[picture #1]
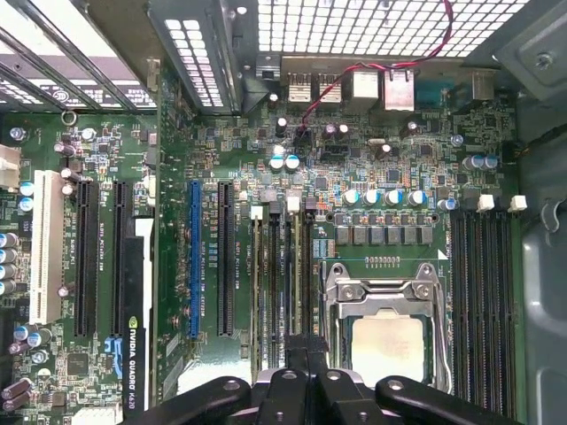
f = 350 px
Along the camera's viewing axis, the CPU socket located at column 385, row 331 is 207 mm out.
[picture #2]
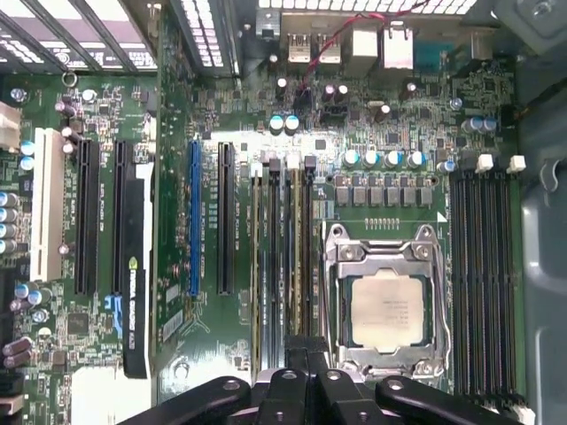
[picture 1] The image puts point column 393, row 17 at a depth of 152 mm.
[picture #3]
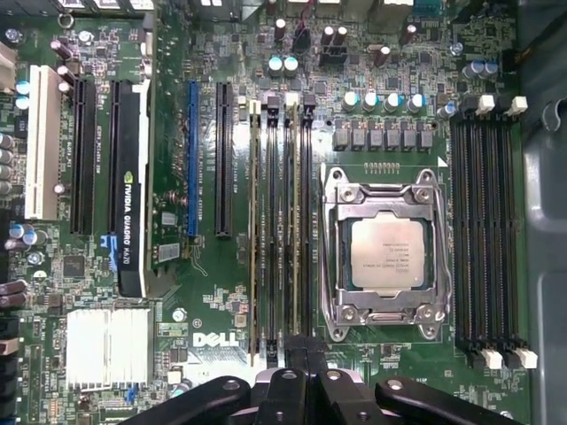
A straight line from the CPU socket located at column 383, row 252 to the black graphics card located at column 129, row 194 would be 139 mm long.
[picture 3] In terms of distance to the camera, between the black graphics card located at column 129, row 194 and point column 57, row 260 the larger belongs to point column 57, row 260.
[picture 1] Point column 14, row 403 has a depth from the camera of 193 mm.
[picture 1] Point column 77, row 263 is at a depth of 200 mm.
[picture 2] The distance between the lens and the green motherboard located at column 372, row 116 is 221 mm.
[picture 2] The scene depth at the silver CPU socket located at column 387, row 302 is 207 mm.
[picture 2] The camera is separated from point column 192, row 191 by 205 mm.
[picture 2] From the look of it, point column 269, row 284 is 210 mm from the camera.
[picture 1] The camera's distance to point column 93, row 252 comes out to 207 mm.
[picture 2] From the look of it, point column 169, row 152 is 154 mm from the camera.
